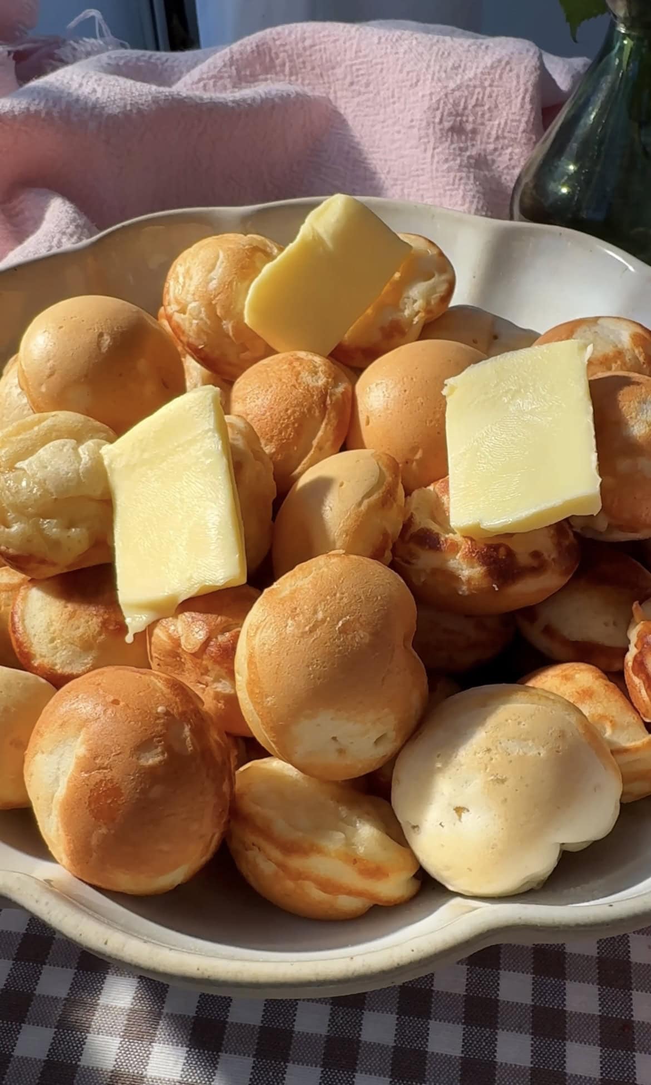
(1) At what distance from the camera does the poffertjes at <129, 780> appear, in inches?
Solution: 10.0 in
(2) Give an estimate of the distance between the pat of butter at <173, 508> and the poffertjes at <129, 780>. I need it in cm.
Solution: 6.1 cm
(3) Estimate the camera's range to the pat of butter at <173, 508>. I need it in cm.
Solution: 29.2 cm
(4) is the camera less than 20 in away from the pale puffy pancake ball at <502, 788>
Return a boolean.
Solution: true
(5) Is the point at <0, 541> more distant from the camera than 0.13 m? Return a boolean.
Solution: true
